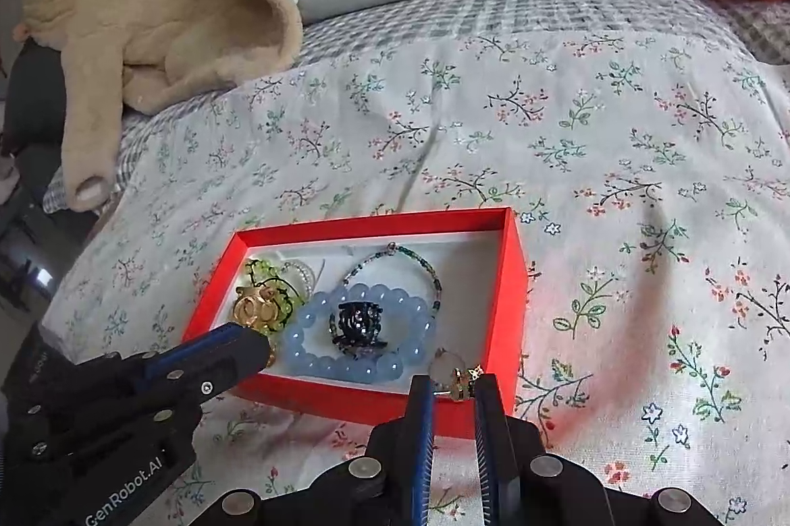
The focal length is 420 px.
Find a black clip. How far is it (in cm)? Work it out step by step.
Location: (356, 324)
Opposite edges: (354, 301), (359, 348)
Size in pixels = √((359 - 354)² + (348 - 301)²) = 47 px
Physical size ≈ 2.1 cm
Distance from the camera = focal length × physical size / size in pixels = 420 × 2.1 / 47 = 18.8 cm
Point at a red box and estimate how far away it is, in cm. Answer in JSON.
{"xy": [380, 219], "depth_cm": 20.5}
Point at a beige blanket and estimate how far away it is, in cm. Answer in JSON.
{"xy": [169, 10], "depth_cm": 61.3}
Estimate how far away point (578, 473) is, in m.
0.077
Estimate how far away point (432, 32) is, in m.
0.412
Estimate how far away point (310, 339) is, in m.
0.196
